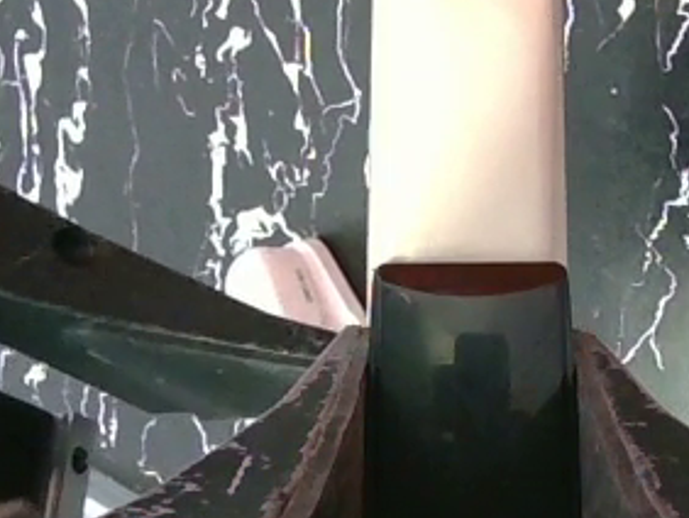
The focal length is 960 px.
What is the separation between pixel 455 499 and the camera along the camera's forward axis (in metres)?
0.122

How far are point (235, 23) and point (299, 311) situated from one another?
127 millimetres

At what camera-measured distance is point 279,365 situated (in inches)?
7.36

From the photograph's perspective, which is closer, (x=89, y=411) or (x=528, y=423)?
(x=528, y=423)

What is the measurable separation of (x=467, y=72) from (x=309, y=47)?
10.28 inches

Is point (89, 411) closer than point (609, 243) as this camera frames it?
No

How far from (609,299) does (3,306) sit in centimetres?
20.2

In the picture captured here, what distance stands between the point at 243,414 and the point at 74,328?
50 mm

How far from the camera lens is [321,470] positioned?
96mm

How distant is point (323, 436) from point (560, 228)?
4.7 centimetres

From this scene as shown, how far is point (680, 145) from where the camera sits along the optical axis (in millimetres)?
283

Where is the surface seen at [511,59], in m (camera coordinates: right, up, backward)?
(0.023, 0.027, -0.129)

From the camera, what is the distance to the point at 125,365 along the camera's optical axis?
190 millimetres

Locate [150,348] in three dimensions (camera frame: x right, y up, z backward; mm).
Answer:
(-35, -16, -181)

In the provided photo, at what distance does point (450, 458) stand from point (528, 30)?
5.8 centimetres

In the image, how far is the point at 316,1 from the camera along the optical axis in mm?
375

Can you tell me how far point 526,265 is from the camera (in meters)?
0.127

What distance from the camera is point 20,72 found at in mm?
528

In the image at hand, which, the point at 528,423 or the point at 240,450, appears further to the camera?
the point at 528,423

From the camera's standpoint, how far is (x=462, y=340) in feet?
0.408

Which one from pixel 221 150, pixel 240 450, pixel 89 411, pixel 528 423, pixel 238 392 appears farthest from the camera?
pixel 89 411

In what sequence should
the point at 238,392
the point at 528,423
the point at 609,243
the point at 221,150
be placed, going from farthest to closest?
the point at 221,150 → the point at 609,243 → the point at 238,392 → the point at 528,423

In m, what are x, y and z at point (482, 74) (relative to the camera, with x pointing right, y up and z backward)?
(0.019, 0.025, -0.129)
